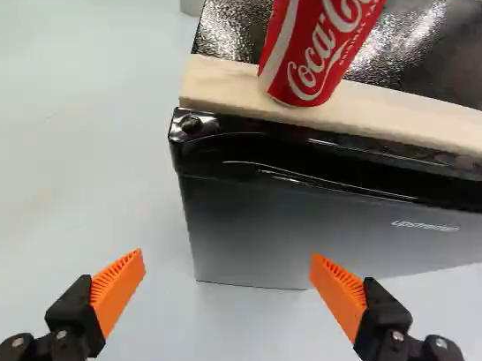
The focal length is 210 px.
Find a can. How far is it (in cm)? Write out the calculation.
Location: (318, 48)
Edges: (267, 31), (357, 52)
Span in the image = sqrt((357 - 267)**2 + (52 - 31)**2) = 92 px
True span ~ 5.9 cm
Depth = focal length * true span / span in the image = 210 * 5.9 / 92 = 13.5 cm
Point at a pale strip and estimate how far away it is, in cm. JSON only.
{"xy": [221, 86], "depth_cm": 16.5}
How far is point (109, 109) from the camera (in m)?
1.135
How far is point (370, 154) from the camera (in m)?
0.158
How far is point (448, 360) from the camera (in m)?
0.090
